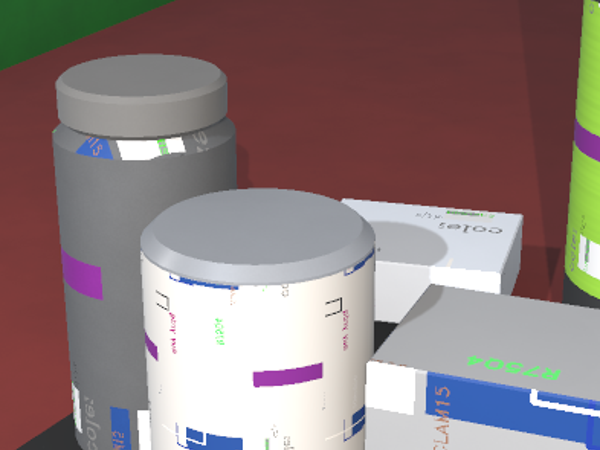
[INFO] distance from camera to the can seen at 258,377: 427 millimetres
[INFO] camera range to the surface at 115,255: 481 millimetres
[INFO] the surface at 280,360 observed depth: 426 millimetres
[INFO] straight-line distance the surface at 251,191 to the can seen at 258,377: 76 millimetres
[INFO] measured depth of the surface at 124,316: 489 millimetres
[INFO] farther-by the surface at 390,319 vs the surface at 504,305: 163 millimetres
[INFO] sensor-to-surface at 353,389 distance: 446 millimetres
